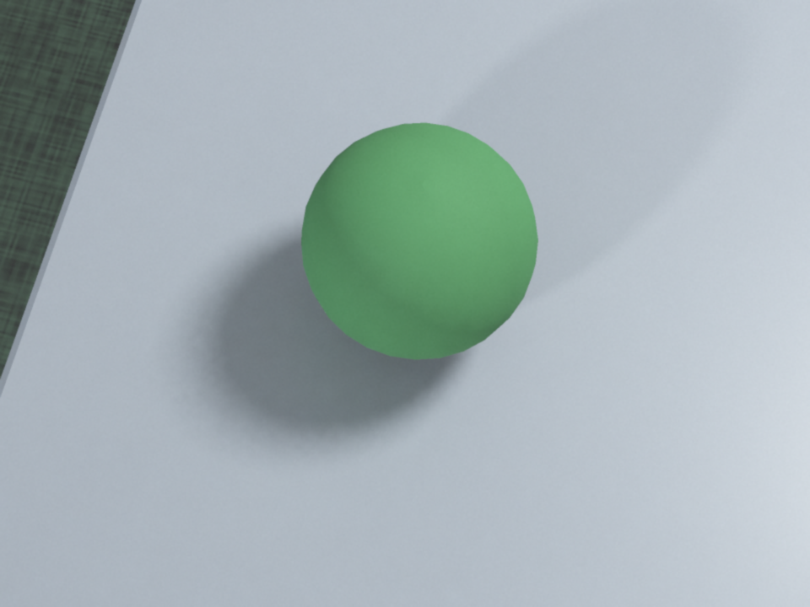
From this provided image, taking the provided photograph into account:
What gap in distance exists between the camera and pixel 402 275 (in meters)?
0.492

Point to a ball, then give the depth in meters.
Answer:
(419,241), 0.491 meters

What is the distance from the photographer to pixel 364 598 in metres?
0.510

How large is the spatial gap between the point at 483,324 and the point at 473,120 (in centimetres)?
8.2

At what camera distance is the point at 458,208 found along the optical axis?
493 mm

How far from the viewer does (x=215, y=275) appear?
54.3 centimetres

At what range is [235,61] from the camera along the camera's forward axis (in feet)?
1.870

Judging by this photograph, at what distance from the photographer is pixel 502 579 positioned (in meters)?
0.514

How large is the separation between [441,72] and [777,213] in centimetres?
9.6

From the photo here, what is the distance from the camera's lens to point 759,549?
0.522 metres

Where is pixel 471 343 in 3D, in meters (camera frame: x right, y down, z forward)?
(0.016, 0.009, 0.511)

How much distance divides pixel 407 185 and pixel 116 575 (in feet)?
0.376

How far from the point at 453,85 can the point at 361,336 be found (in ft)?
0.306

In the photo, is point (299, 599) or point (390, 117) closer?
point (299, 599)

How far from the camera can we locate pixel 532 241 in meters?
0.509

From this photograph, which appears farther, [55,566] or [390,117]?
[390,117]

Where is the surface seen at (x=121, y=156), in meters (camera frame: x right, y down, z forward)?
(-0.073, -0.038, 0.555)

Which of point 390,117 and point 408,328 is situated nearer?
point 408,328
